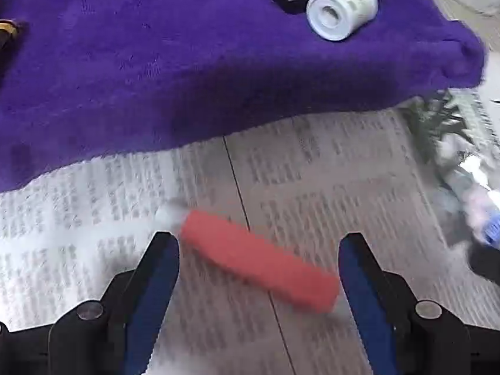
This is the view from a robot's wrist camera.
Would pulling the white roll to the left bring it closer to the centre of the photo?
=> yes
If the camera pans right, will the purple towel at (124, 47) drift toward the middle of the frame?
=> no
